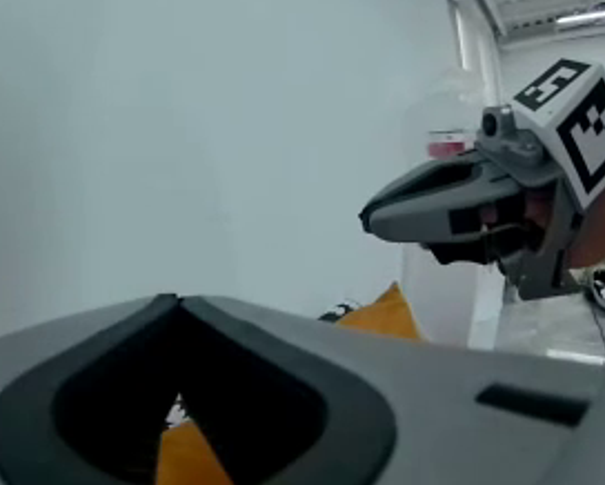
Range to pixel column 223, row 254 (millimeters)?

It's 727 mm away.

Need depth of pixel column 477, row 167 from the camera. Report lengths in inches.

Estimated at 9.8 in.

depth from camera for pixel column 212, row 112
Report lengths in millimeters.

Roughly 637 mm.

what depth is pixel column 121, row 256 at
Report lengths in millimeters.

532 mm from the camera.

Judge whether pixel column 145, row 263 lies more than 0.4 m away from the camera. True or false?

true

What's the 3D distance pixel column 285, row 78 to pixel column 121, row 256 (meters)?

They're about 0.605 m apart.

